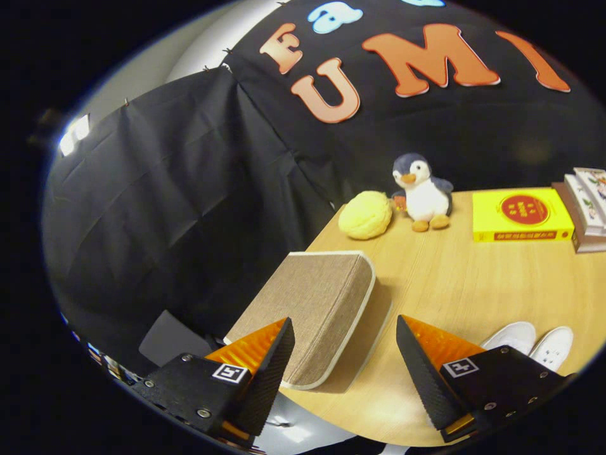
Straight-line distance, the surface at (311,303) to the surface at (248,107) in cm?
131.7 centimeters
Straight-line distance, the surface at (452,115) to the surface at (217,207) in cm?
118.4 centimeters
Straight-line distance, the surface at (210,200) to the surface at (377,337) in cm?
105.5 centimeters
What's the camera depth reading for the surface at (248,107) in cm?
107.8 centimeters
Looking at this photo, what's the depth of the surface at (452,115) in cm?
46.7 centimeters
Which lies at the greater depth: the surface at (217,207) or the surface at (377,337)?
The surface at (217,207)
